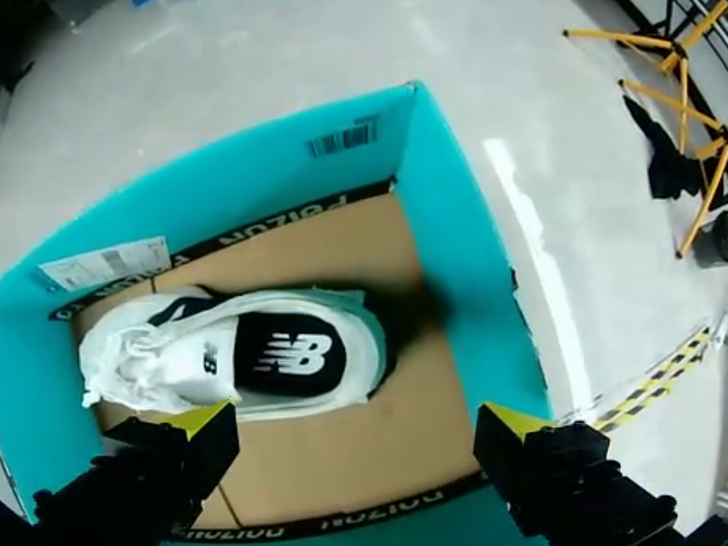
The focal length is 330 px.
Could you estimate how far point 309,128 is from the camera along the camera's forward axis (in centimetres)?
16.2

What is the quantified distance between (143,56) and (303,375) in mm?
2022

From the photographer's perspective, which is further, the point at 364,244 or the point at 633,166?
the point at 633,166

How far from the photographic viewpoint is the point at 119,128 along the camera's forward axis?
1.186 meters

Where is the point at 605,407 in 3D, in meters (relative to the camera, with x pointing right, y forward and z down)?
(0.960, 0.992, 0.515)

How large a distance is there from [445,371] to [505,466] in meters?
0.193

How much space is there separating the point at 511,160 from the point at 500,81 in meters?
0.405

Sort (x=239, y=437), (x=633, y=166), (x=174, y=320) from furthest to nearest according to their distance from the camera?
(x=633, y=166), (x=239, y=437), (x=174, y=320)

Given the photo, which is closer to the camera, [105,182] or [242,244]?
[242,244]

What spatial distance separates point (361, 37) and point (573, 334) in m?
1.493

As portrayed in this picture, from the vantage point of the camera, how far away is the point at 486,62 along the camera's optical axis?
3.942ft

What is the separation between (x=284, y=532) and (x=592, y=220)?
4.546ft

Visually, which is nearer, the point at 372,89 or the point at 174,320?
the point at 174,320

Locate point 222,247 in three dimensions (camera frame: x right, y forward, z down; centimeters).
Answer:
(-12.9, 28.8, -2.4)

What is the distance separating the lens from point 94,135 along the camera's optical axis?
3.910ft

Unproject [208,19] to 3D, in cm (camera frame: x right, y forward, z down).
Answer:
(-82.6, 127.9, -138.5)

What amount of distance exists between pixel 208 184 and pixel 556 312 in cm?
118.2

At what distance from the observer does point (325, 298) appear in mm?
199

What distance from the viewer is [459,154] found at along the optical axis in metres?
0.143

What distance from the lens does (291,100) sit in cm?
117.3

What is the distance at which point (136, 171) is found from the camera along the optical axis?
1.146 metres

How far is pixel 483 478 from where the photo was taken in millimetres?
245

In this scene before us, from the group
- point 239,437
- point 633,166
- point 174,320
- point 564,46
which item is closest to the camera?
point 174,320
